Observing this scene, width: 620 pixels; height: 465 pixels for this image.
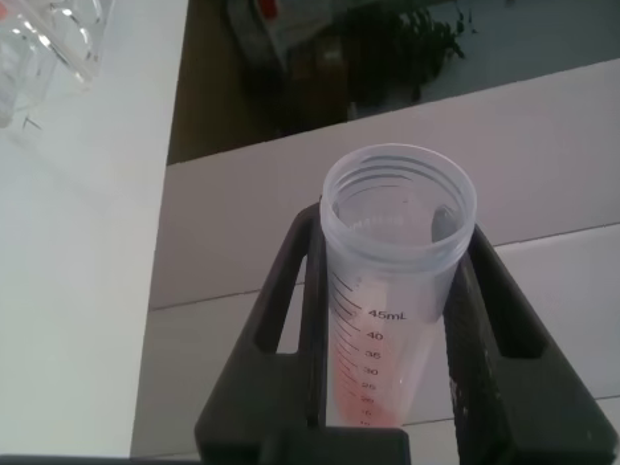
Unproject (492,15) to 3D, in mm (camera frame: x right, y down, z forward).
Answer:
(1567, -1867, 3578)

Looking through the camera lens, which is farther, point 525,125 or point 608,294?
point 525,125

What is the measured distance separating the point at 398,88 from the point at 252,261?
9.012ft

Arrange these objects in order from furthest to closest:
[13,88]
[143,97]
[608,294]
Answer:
[608,294] → [143,97] → [13,88]

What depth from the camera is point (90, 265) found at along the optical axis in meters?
0.338

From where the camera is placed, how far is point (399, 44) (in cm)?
343.1

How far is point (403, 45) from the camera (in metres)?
3.430

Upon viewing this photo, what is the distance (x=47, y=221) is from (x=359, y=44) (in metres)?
3.562

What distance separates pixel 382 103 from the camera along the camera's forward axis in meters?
3.519

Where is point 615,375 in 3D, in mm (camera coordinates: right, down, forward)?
(662, 310, 866)

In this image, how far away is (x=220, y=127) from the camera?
274.5 centimetres

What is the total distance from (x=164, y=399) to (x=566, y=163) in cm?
120.2

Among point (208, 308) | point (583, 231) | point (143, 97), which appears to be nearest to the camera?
point (143, 97)

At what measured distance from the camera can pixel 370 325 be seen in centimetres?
10.8

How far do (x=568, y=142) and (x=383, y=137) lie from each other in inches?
18.83

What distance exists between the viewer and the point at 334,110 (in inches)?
138.22

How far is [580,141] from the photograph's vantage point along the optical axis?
1048mm

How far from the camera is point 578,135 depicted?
1048 millimetres

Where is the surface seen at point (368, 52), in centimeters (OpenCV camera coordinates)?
(48.6, -146.2, 348.0)

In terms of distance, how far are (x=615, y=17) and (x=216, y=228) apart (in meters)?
3.798

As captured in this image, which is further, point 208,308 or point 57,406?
point 208,308

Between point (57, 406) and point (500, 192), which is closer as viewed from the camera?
point (57, 406)

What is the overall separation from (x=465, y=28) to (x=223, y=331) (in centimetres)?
350.8
